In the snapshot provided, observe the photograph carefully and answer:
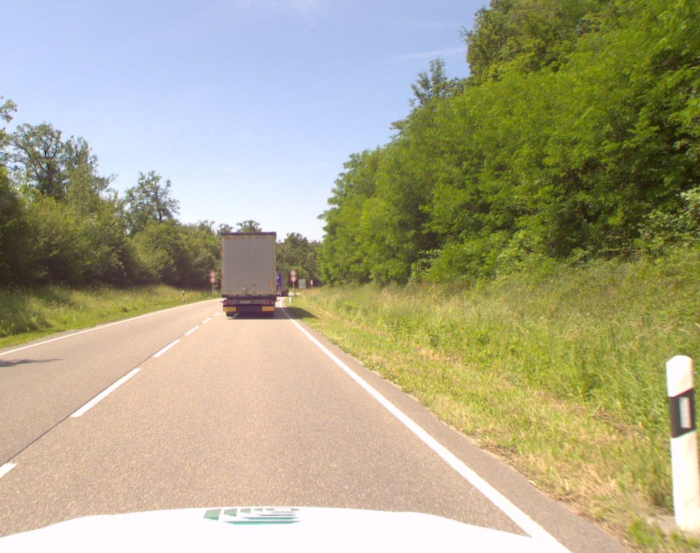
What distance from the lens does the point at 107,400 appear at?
7462 millimetres

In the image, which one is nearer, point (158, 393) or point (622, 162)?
point (158, 393)

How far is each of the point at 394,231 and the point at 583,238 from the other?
490 inches

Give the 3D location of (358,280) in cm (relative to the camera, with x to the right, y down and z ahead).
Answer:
(23, 38, 4734)

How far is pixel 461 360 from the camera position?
469 inches

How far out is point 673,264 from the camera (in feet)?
44.6

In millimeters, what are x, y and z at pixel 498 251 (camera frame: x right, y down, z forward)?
(5000, -857, 22365)

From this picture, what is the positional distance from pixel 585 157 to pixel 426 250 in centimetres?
1545

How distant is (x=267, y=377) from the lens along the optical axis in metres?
9.59

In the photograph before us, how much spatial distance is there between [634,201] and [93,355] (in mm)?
13547

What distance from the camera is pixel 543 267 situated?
18.3m

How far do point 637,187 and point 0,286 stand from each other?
28.5m

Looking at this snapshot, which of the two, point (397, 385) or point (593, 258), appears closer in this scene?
point (397, 385)

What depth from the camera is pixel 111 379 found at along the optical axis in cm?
925

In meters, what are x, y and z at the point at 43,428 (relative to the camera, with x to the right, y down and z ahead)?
(-3.38, 1.65, 5.98)

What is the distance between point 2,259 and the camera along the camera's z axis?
93.7ft

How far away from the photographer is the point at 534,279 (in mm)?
18429

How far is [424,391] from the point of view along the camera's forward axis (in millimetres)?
8416

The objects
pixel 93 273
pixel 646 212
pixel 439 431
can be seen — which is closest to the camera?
pixel 439 431

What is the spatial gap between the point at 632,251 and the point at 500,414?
38.4 feet

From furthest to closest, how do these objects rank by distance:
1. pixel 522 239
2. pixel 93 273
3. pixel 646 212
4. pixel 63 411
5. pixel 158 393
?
pixel 93 273 > pixel 522 239 > pixel 646 212 > pixel 158 393 > pixel 63 411

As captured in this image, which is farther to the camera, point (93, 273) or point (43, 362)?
point (93, 273)

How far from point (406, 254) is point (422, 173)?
4.14m
